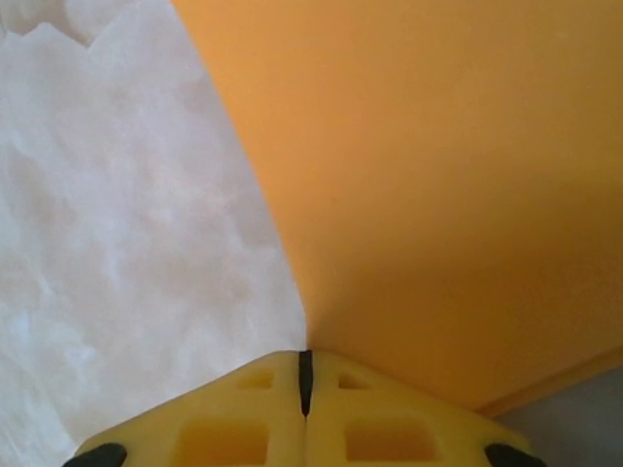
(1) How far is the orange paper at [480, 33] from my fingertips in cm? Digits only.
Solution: 6
